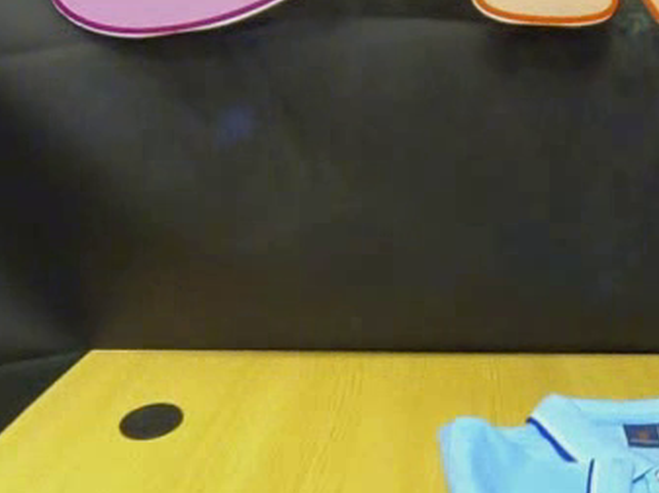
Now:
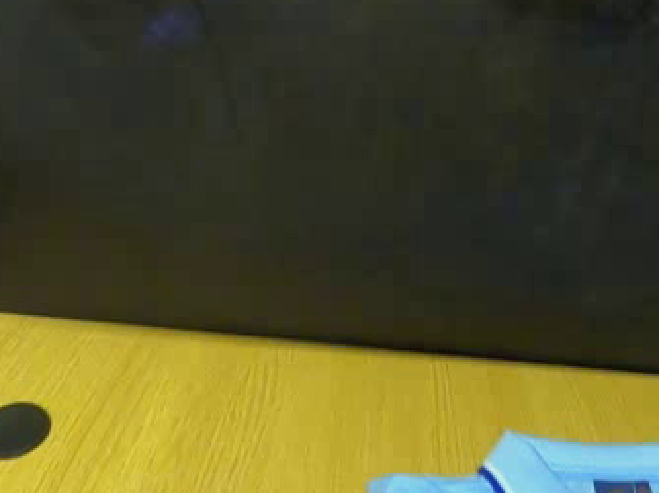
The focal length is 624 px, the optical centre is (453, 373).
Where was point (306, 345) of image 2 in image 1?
[387, 352]
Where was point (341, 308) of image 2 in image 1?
[412, 317]
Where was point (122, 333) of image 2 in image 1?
[235, 353]
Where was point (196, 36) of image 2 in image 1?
[277, 113]
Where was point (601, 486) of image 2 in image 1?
[630, 427]
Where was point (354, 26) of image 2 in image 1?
[392, 97]
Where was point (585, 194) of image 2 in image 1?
[587, 204]
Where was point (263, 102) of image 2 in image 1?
[333, 159]
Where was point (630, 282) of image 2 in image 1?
[640, 272]
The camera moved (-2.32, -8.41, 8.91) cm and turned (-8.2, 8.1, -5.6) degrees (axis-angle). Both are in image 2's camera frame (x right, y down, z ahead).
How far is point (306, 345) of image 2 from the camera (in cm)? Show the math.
Same point in image 1: (387, 352)
Lens distortion: small
Corrected for the turn = (387, 352) rotated by (8.2, -8.1, 5.6) degrees = (301, 249)
Shift in y = 249 - 345 = -96 px
Pixels from centre = 249 - 373 = -124 px
Depth = (focal length * move down - pixels from centre * move ahead) / shift = (624 * (-8.41) - (-124) * 8.91) / (-96) = (-5247.84 - (-1104.84)) / (-96) = -4143 / (-96) = 43.2 cm
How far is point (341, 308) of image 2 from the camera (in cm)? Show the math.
Same point in image 1: (412, 317)
Lens distortion: too large to triangulate
Estimated depth: about 40.9 cm
